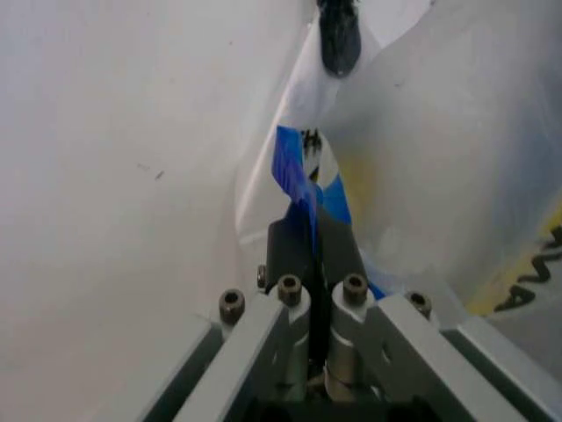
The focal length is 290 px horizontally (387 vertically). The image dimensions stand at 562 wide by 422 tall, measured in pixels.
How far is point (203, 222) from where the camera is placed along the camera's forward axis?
402 mm

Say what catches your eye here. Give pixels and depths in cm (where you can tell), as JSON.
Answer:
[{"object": "clip", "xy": [338, 36], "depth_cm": 35.7}, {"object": "blue strip", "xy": [293, 171]}, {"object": "bag", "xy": [438, 176]}]

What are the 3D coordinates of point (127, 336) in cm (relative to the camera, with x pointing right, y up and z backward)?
(-22.4, -13.6, -41.8)

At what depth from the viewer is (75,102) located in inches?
11.43

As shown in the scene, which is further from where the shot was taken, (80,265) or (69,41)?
(80,265)

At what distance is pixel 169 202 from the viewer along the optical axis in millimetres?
372

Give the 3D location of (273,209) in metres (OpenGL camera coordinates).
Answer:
(-0.008, 0.003, -0.375)

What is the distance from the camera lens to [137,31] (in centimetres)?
29.0

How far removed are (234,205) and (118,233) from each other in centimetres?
15.1

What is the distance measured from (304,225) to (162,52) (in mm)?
271

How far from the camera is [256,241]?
0.377m

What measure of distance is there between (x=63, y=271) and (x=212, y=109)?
0.235 metres

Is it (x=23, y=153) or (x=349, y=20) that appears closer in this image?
(x=23, y=153)

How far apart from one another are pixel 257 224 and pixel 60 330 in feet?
0.922

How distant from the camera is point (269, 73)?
1.189 ft

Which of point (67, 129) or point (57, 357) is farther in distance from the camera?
point (57, 357)

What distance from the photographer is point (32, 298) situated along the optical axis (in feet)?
1.129

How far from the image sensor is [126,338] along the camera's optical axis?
0.418 metres
